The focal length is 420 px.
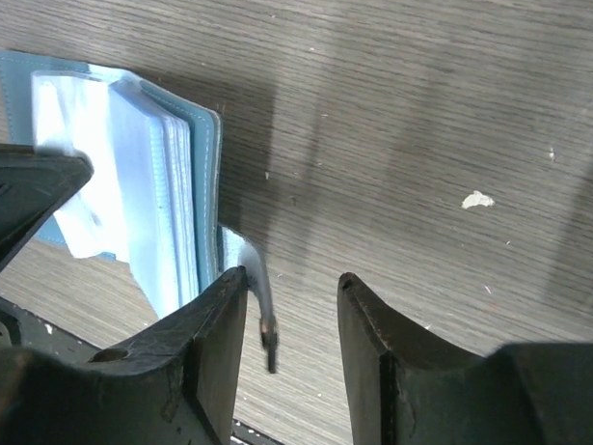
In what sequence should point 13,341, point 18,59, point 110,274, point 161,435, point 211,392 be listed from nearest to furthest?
1. point 161,435
2. point 211,392
3. point 18,59
4. point 110,274
5. point 13,341

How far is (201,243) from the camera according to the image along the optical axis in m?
0.153

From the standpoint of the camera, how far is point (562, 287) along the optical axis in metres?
0.149

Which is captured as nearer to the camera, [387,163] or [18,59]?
[387,163]

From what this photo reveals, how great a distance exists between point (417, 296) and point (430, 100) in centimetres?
8.0

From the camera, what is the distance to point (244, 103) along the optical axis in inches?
6.58

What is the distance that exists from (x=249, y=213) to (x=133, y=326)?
0.432 ft

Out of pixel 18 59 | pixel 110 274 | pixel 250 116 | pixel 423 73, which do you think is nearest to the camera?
pixel 423 73

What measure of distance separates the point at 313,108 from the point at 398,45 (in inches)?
1.45

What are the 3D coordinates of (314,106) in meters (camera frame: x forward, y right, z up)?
(0.157, 0.007, 0.043)

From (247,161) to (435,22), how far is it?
0.289 feet

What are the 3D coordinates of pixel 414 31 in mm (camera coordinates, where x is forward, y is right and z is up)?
(133, 38, 61)

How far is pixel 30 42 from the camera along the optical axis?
0.644 ft

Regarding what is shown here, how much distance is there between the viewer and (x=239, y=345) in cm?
13.1

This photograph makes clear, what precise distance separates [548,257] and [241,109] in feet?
0.419

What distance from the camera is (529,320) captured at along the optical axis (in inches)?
6.27

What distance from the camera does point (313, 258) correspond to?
18.6cm

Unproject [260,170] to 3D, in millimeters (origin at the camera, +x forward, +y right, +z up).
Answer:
(177, -15, 22)

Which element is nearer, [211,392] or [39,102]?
[211,392]

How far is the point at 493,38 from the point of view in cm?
12.6

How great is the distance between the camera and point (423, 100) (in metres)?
0.141

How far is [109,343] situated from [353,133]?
228 mm

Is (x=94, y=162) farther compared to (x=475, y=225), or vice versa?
(x=94, y=162)
